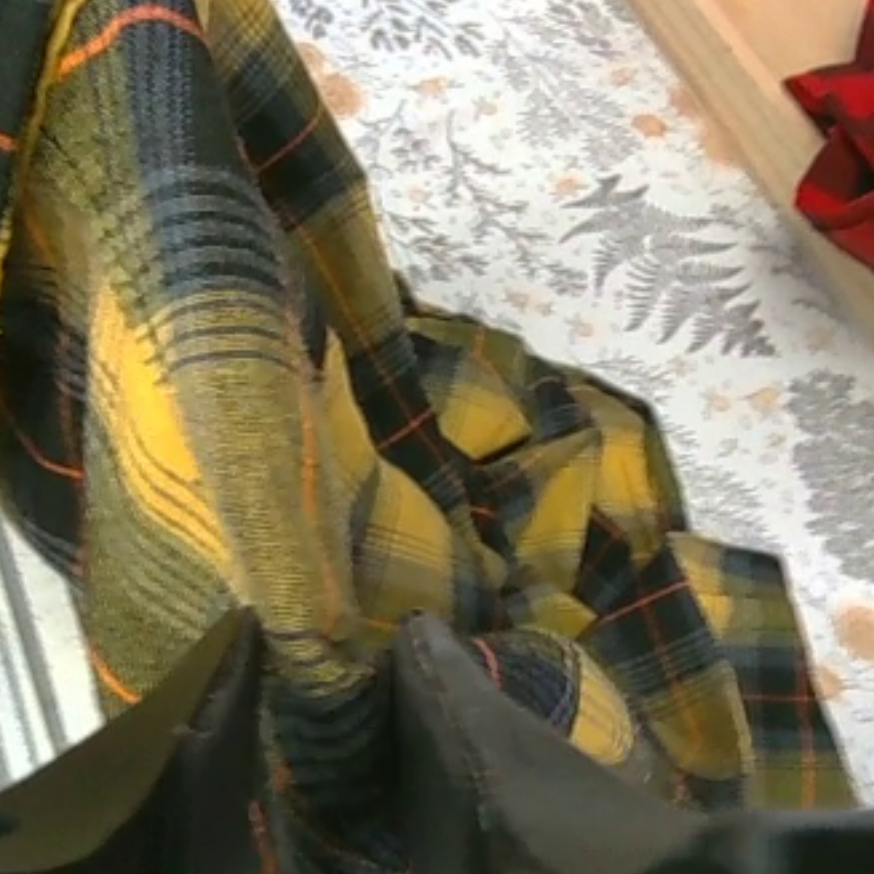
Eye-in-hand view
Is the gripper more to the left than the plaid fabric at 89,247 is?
No.
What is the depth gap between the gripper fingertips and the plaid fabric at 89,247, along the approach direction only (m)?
Looks like 0.048 m.
